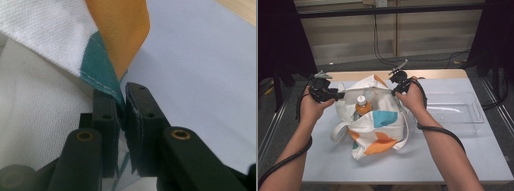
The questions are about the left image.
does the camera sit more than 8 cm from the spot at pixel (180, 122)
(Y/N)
Y.

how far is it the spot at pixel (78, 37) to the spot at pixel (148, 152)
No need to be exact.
5 cm.

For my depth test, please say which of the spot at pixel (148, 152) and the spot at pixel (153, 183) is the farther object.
The spot at pixel (153, 183).

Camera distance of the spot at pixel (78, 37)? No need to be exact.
9 cm.

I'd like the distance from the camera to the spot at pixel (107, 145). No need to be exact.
8 cm.

